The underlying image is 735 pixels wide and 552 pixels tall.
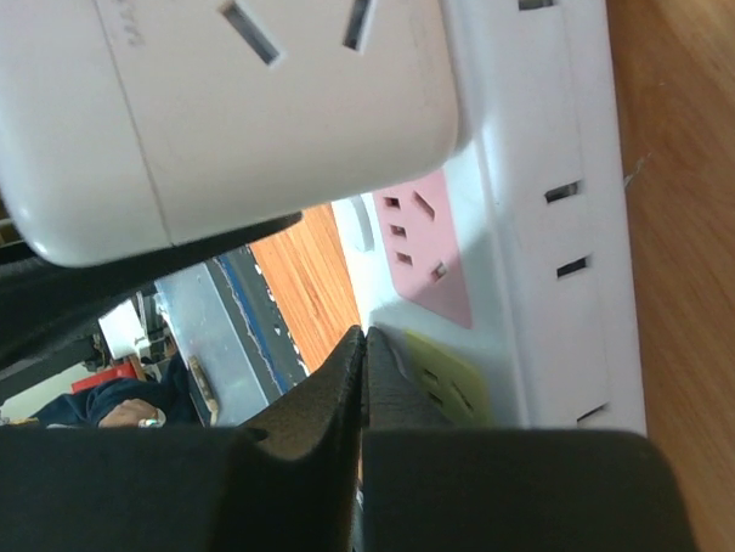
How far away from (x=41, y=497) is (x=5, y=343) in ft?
0.177

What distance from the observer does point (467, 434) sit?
33mm

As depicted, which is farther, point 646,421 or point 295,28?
point 646,421

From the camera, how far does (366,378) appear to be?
0.348 ft

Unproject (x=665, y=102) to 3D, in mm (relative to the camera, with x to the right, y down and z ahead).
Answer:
(55, -32, 93)

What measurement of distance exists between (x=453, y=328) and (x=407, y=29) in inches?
2.23

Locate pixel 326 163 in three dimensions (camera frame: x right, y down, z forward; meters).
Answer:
(-0.005, -0.014, 0.067)

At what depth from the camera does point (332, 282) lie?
0.819 ft

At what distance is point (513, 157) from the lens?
0.078 metres

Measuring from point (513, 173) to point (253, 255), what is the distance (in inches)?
11.10

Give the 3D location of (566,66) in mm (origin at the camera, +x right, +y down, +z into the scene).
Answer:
(31, -33, 79)

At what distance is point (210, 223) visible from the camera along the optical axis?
0.065 m

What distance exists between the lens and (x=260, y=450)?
0.043 m

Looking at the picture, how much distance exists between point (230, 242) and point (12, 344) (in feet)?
0.114

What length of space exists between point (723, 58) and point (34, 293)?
113mm

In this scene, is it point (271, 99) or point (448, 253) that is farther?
point (448, 253)

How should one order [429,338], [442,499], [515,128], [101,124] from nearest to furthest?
[442,499] < [101,124] < [515,128] < [429,338]

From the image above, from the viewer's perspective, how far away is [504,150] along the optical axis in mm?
78

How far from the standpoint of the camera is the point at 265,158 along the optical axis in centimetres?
6.2

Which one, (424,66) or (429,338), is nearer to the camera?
(424,66)

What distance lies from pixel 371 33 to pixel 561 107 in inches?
1.33

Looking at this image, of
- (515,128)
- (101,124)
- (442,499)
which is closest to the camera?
(442,499)

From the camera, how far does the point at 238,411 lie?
0.560 metres
